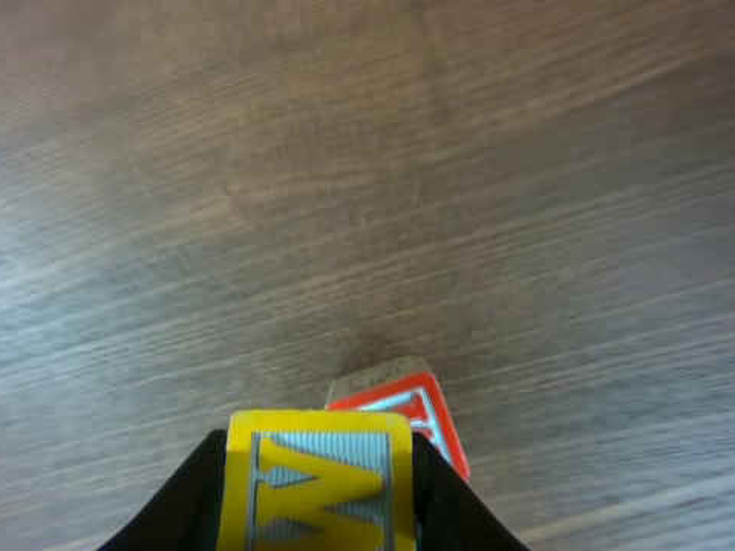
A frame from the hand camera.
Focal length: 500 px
Q1. What is the distance between the spot at (328,515) and the spot at (518,453), measured point to point in centimeters? Round it. Digits only.
A1. 10

Q2. Who's closer to the camera, the spot at (518,453) or the spot at (328,515)?
A2. spot at (328,515)

Q3. Could you estimate how far the spot at (650,294) is from the camera in centimeters? Round it. Digits only.
A3. 16

